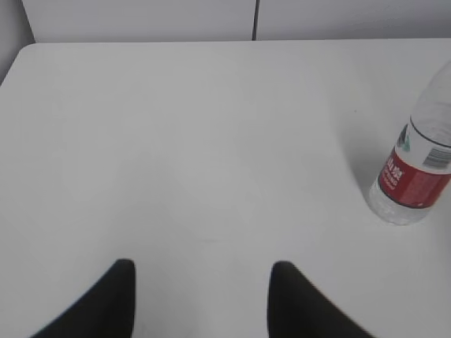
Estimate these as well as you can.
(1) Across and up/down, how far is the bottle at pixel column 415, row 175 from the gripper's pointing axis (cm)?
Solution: right: 20.0 centimetres, down: 5.9 centimetres
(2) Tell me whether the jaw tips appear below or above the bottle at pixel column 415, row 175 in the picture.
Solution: below
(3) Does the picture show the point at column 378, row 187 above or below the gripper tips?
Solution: above
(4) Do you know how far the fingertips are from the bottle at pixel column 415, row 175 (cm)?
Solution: 32.2 centimetres
